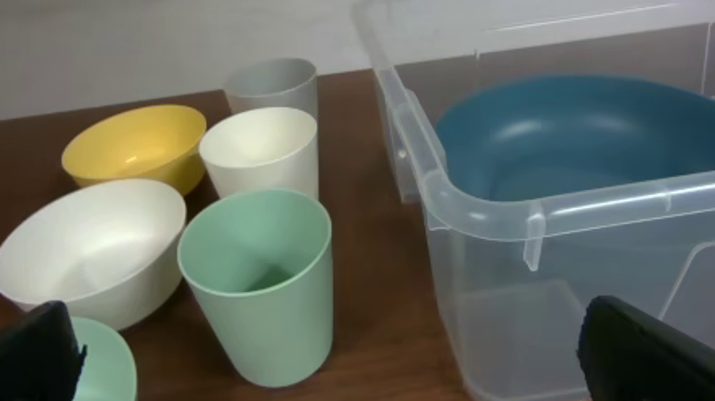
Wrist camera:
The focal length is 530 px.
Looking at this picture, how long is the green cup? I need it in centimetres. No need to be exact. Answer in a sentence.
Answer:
Physically, the green cup is about 10 centimetres in length.
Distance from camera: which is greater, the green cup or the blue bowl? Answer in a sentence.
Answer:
Of the green cup and the blue bowl, the one sitting further away is the blue bowl.
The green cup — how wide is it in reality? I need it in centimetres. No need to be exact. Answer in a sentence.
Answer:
The breadth of the green cup is about 6 centimetres.
